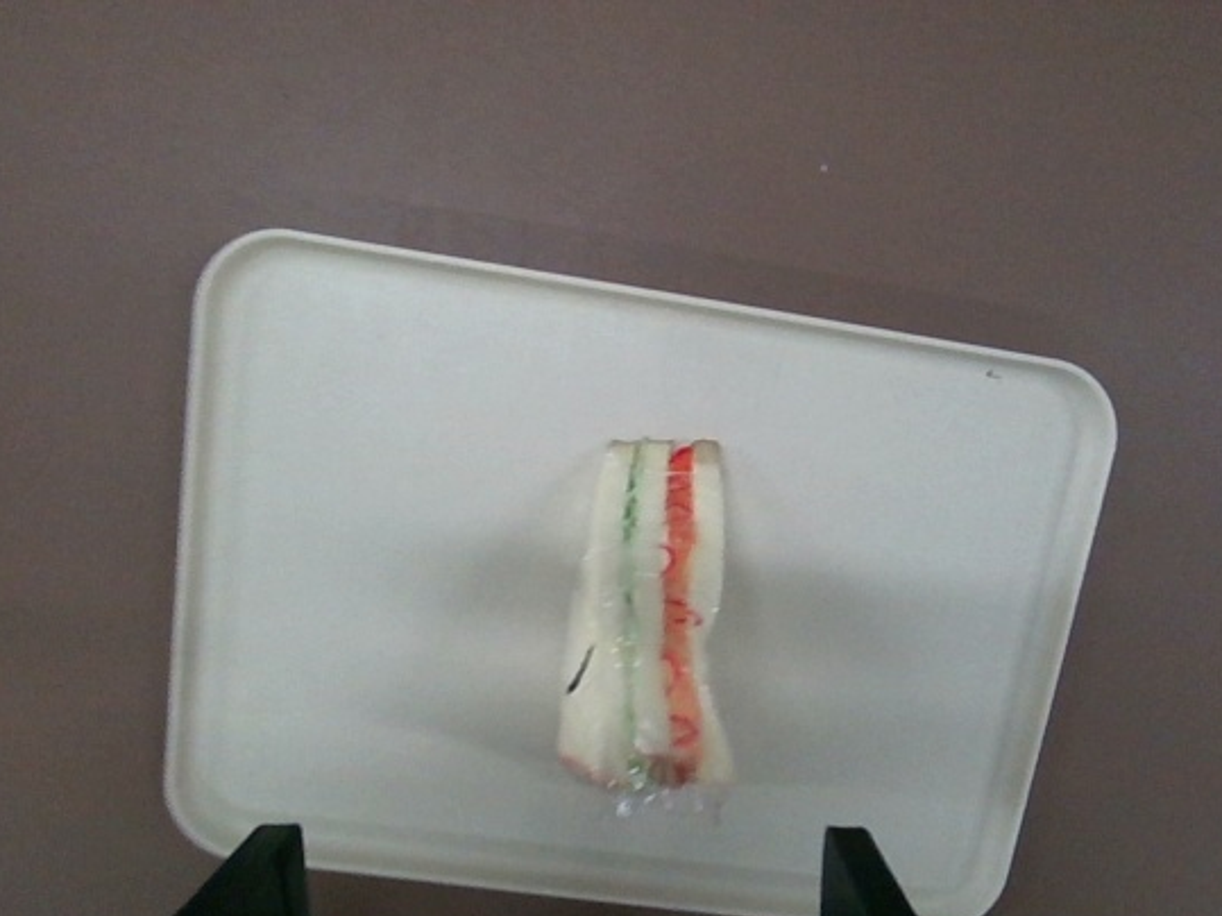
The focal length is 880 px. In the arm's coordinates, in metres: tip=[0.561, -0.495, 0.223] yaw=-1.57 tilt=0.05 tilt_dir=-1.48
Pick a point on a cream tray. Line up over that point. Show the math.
Cream tray: at (359, 454)
Going straight down, the gripper lands at: (579, 620)
Gap right in the picture ≈ -0.089 m
Gap up in the picture ≈ 0.063 m
Picture right, in the arm's axes = (cos(yaw), sin(yaw)) = (cos(-1.57), sin(-1.57)) = (0.001, -1.000)
Picture up, in the arm's axes = (-sin(yaw), cos(yaw)) = (1.000, 0.001)
Move = gap right * picture right + gap up * picture up = -0.089 * (0.001, -1.000) + 0.063 * (1.000, 0.001) = (0.063, 0.089) m
Goal = tip + move = (0.561, -0.495) + (0.063, 0.089) = (0.624, -0.406) m
Length of the move = sqrt(0.063^2 + 0.089^2) = 0.109 m
Lined up before the move (within 0.02 m)? 0.109 >= 0.02, so no
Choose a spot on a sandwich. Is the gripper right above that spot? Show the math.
Sandwich: at (651, 635)
Going straight down, the gripper lands at: (579, 620)
Gap right in the picture ≈ 0.026 m
Gap up in the picture ≈ 0.001 m
Picture right, in the arm's axes = (cos(yaw), sin(yaw)) = (cos(-1.57), sin(-1.57)) = (0.001, -1.000)
Picture up, in the arm's axes = (-sin(yaw), cos(yaw)) = (1.000, 0.001)
Move = gap right * picture right + gap up * picture up = 0.026 * (0.001, -1.000) + 0.001 * (1.000, 0.001) = (0.001, -0.026) m
Goal = tip + move = (0.561, -0.495) + (0.001, -0.026) = (0.562, -0.521) m
Length of the move = sqrt(0.001^2 + (-0.026)^2) = 0.026 m
Lined up (within 0.02 m)? 0.026 >= 0.02, so no
